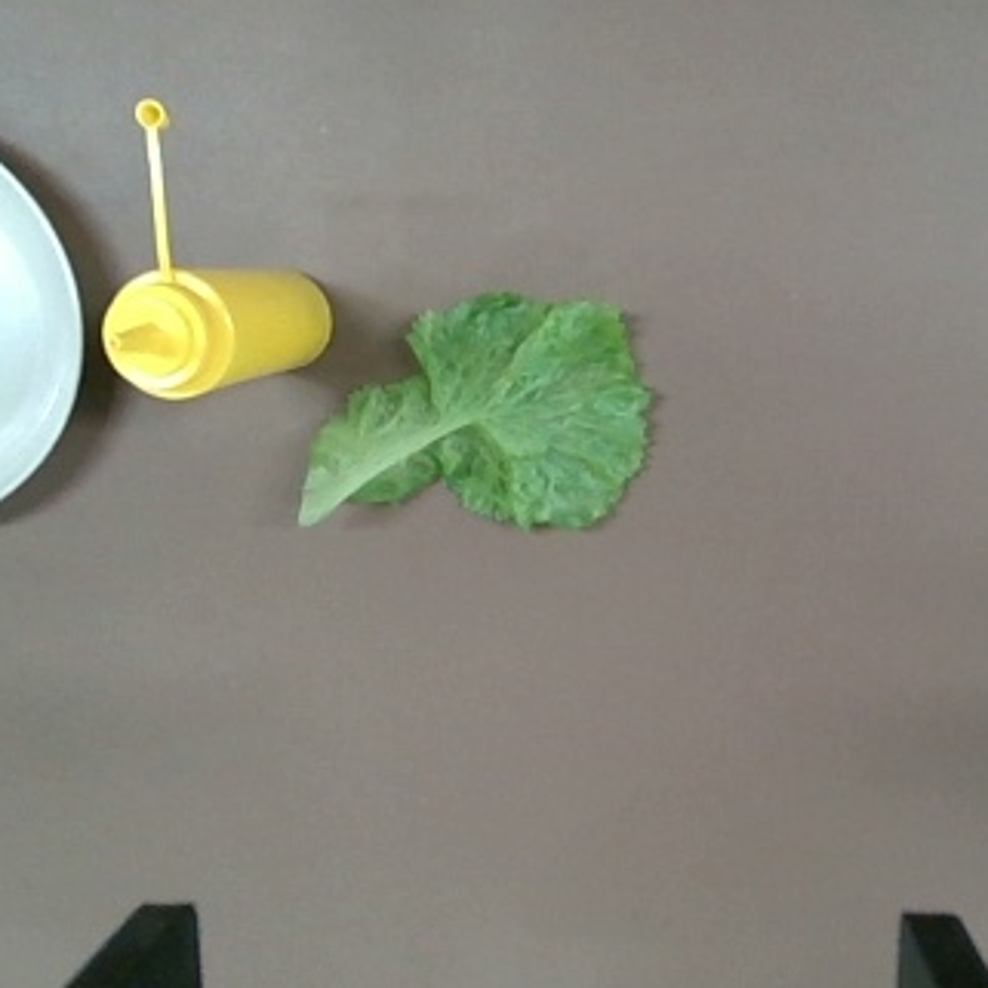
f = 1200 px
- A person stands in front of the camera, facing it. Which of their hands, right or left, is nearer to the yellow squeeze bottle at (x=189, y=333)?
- Right
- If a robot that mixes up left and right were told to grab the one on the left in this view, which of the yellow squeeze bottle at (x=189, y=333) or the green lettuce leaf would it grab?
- The green lettuce leaf
